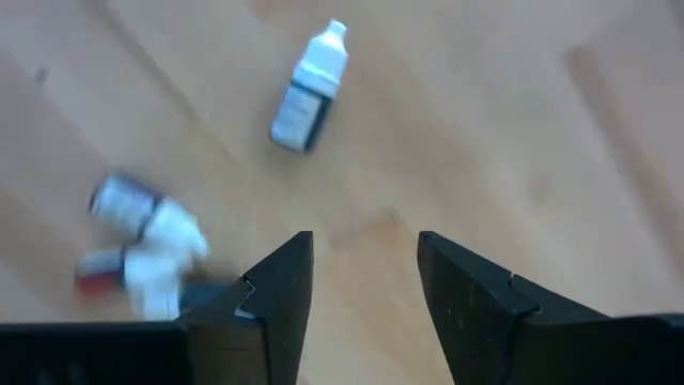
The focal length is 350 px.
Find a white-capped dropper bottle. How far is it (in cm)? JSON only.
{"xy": [319, 70], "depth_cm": 12.0}
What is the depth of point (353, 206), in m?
0.149
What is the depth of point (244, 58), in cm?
13.4
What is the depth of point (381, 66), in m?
0.133
